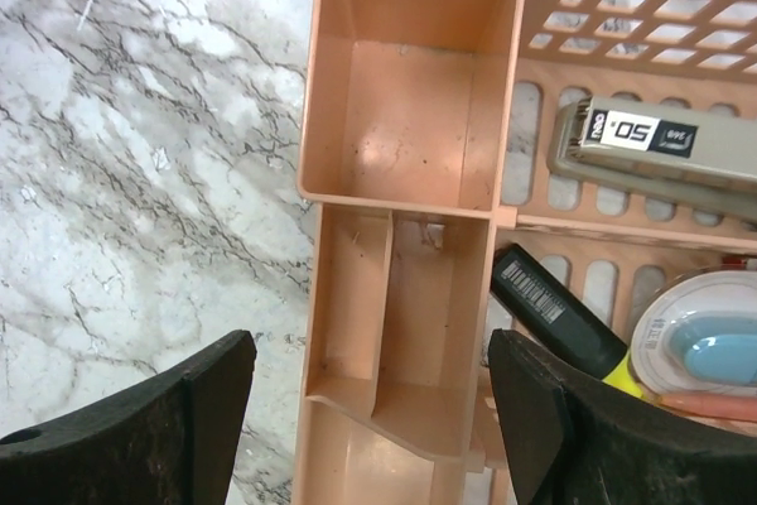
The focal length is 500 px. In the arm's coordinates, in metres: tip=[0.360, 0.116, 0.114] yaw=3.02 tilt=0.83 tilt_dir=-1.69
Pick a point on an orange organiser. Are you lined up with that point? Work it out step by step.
Orange organiser: at (410, 112)
Going straight down, the gripper lands at: (373, 321)
Gap right in the picture ~ 0.017 m
Gap up in the picture ~ 0.093 m
Picture right, in the arm's axes = (cos(yaw), sin(yaw)) = (cos(3.02), sin(3.02)) = (-0.993, 0.121)
Picture up, in the arm's axes = (-sin(yaw), cos(yaw)) = (-0.121, -0.993)
Move = gap right * picture right + gap up * picture up = 0.017 * (-0.993, 0.121) + 0.093 * (-0.121, -0.993) = (-0.028, -0.090) m
Target = tip + move = (0.360, 0.116) + (-0.028, -0.090) = (0.332, 0.026) m
Distance to move = sqrt((-0.028)**2 + (-0.090)**2) = 0.094 m
Lined up (within 0.02 m)? 0.094 >= 0.02, so no
